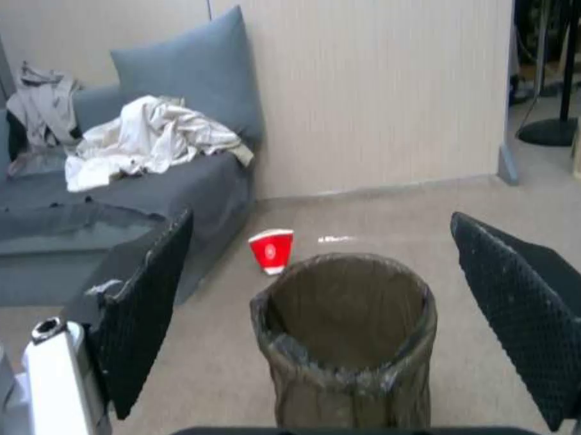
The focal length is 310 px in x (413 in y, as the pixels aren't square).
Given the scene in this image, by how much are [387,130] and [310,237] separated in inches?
22.35

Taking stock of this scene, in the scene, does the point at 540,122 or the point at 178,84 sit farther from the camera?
the point at 540,122

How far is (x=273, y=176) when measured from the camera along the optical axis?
1.616m

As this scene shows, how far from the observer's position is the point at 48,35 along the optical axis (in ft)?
5.334

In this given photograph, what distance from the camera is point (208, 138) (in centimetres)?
128.3

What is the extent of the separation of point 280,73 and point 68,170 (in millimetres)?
933

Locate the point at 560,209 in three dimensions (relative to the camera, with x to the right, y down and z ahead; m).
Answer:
(0.957, -0.021, 1.119)

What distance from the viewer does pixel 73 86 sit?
1.562m

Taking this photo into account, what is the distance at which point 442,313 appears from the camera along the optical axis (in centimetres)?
79.0

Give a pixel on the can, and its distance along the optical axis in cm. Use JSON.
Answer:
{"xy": [344, 346], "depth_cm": 57.7}

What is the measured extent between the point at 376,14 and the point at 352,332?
1.158 metres

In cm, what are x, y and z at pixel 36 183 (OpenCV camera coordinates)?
(-108.6, -11.0, 132.5)

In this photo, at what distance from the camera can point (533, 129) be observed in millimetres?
1797

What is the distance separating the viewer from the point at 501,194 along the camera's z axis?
1290 mm

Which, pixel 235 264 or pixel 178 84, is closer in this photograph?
pixel 235 264

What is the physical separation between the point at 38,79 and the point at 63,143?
11.26 inches

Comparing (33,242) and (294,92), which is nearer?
(33,242)

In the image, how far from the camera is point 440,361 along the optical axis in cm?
67.5
